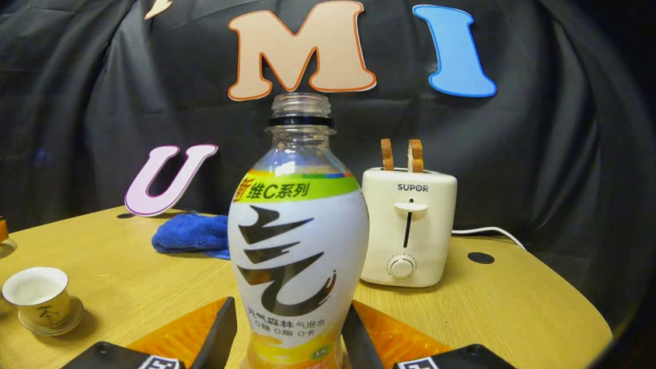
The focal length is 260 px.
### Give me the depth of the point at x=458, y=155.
Roughly 49.6 centimetres.

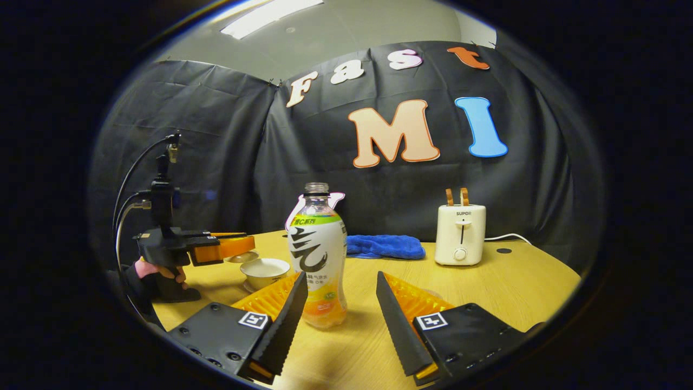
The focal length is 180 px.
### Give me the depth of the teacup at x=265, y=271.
Roughly 26.8 centimetres.

